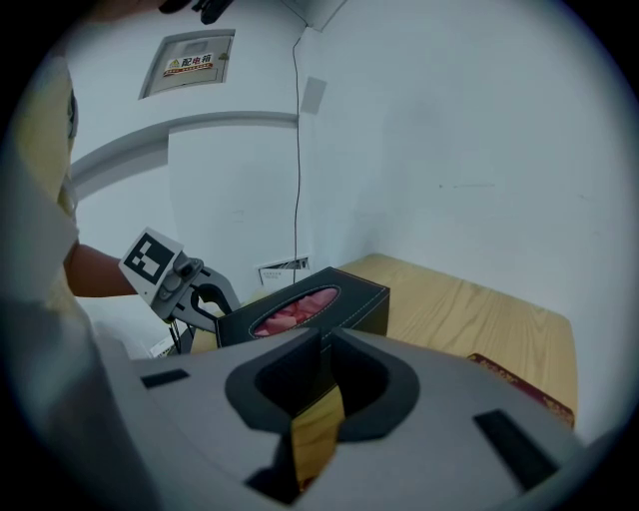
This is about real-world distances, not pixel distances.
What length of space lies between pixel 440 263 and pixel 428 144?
1.069 feet

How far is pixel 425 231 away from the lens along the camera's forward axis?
1.241 ft

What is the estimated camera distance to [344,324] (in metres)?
0.148

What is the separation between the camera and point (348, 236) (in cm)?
68.8

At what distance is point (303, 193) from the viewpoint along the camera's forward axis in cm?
79.6

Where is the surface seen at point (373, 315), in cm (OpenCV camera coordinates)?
(5.8, 7.4, 16.5)

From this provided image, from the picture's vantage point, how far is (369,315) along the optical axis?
159 millimetres

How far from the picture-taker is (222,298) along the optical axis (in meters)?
0.201

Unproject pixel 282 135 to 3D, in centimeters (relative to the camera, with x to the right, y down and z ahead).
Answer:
(-22.8, -63.0, 66.5)

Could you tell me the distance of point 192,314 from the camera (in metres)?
0.162

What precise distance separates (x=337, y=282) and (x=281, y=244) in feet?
2.137

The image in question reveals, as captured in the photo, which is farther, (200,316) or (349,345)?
(200,316)

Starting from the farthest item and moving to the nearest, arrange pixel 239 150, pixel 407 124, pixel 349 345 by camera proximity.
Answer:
pixel 239 150
pixel 407 124
pixel 349 345

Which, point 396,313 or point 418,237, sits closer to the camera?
point 396,313

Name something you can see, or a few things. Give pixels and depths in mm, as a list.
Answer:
- box [310, 304]: 182 mm

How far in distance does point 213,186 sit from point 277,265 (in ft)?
1.713

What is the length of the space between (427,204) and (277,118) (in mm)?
833

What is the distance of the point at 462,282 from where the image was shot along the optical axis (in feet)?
0.958
